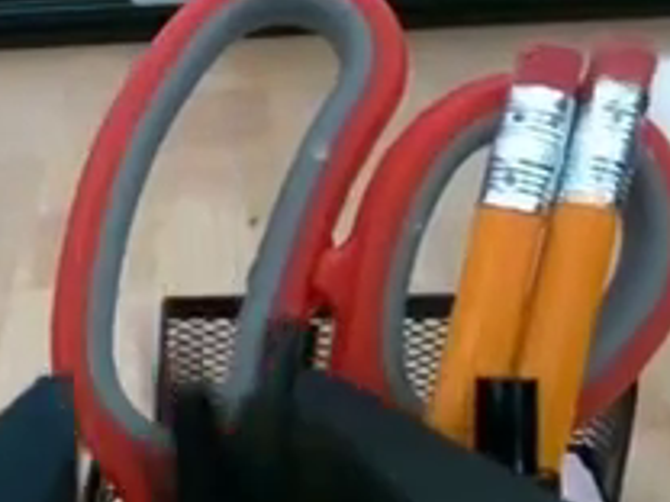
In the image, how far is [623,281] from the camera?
0.409 ft

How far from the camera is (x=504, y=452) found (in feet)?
0.349

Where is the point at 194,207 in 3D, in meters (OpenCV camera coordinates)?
(-0.053, -0.016, 0.388)

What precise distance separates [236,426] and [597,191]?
42 millimetres

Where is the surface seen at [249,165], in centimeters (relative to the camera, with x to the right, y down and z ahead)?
(-3.5, -3.4, 41.5)

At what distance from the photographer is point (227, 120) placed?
44.8 centimetres

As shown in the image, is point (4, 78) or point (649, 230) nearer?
point (649, 230)

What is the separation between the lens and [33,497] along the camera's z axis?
7.3 cm

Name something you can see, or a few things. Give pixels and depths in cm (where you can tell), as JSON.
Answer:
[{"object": "red-handled scissors", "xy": [220, 59]}, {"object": "black pen", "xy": [507, 423], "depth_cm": 10.7}]

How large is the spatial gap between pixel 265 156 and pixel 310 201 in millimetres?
308

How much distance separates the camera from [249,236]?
1.221ft

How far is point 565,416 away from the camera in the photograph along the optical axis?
11.0 centimetres

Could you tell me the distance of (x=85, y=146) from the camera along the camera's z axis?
42.5 centimetres

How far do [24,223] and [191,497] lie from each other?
0.290 m

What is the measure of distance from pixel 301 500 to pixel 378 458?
1.8cm

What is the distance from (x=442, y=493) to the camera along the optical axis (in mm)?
79
